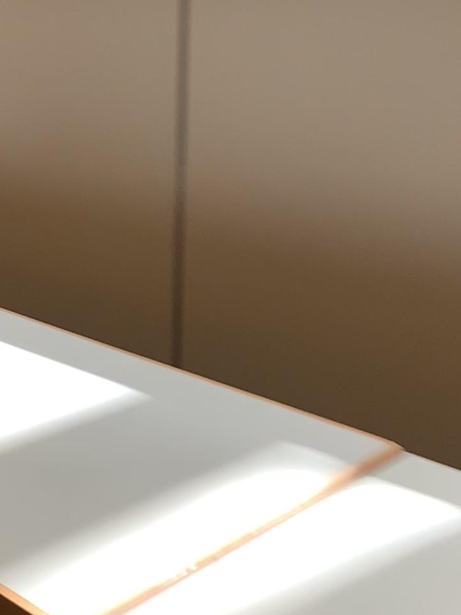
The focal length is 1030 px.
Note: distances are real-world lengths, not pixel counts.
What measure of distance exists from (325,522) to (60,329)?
2.27 metres

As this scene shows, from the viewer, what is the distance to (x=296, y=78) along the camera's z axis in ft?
9.98

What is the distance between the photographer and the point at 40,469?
1844mm

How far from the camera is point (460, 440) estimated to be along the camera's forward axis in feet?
9.69

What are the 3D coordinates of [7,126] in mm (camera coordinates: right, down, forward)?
(-864, -700, 3893)

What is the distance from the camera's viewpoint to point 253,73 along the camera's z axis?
313 centimetres

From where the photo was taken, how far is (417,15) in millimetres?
2759

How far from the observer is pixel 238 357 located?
3397 mm

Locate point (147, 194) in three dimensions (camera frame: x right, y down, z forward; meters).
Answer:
(-0.29, -0.39, 3.51)

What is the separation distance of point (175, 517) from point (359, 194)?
1525mm

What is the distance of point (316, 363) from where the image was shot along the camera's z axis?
10.5 ft

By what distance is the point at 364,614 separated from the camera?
1476mm

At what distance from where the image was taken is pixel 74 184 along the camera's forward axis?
373cm

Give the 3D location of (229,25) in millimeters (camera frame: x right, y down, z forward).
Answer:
(-2, -877, 3154)
